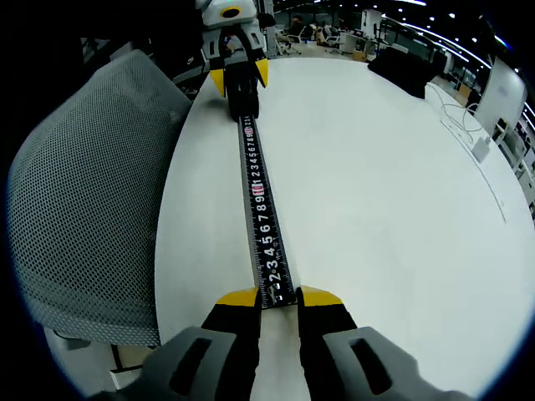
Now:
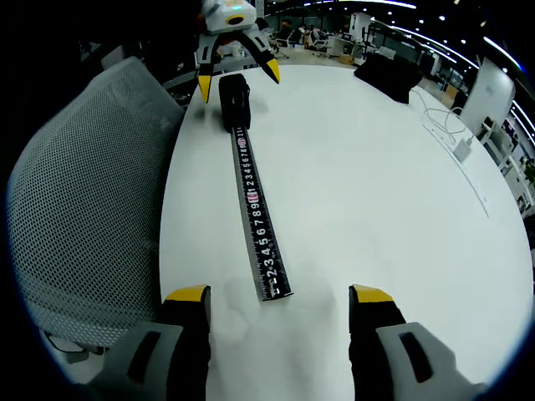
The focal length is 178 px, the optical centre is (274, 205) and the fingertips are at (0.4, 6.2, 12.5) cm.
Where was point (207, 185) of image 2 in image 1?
[210, 175]
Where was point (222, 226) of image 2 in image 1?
[224, 221]
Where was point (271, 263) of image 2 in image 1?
[274, 265]
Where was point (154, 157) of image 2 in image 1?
[159, 148]
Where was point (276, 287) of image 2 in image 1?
[278, 294]
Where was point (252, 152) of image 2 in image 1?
[260, 141]
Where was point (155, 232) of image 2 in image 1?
[154, 222]
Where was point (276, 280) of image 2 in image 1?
[279, 285]
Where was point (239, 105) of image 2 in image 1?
[246, 92]
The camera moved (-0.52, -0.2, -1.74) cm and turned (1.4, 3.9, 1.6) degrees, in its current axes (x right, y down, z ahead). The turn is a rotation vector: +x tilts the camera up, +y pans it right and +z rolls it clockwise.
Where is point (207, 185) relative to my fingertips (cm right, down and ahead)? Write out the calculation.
Match in image 1: (210, 175)
Lens distortion: too large to triangulate
Depth by eye: about 20.9 cm
Right of the camera: about -8.2 cm
Down from the camera: about -2.5 cm
From the fingertips = (right, down, depth) - fingertips = (-8.2, -2.5, 20.9) - (0.4, 6.2, 12.5) = (-8.6, -8.7, 8.4) cm
Would the fingertips close on that exact spot? no
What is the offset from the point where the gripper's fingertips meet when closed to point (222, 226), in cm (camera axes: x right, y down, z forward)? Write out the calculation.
Match in image 1: (224, 221)
Lens distortion: small
Corrected for the turn = (224, 221) rotated by (-1.4, -3.9, -1.6) degrees = (211, 227)
Disparity in x = 211 - 222 = -11 px
Pixels from centre = 211 - 274 = -63 px
Depth = (focal length * move right - pixels from centre * move ahead) / disparity = (178 * (-0.52) - (-63) * (-1.74)) / (-11) = (-92.56 - 109.62) / (-11) = -202.18 / (-11) = 18.4 cm
Right of the camera: about -5.5 cm
Down from the camera: about 2.3 cm
From the fingertips = (right, down, depth) - fingertips = (-5.5, 2.3, 18.4) - (0.4, 6.2, 12.5) = (-5.9, -3.9, 5.9) cm
Would the fingertips close on that exact spot? no
